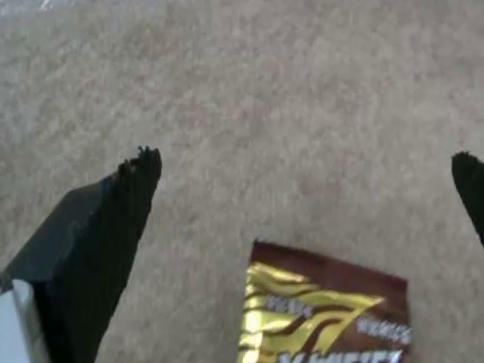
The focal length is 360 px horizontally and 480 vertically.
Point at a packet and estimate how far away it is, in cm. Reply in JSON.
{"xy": [326, 331], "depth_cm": 16.1}
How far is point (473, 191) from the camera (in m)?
0.12
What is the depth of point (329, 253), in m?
0.20
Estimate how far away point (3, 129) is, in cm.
24.2
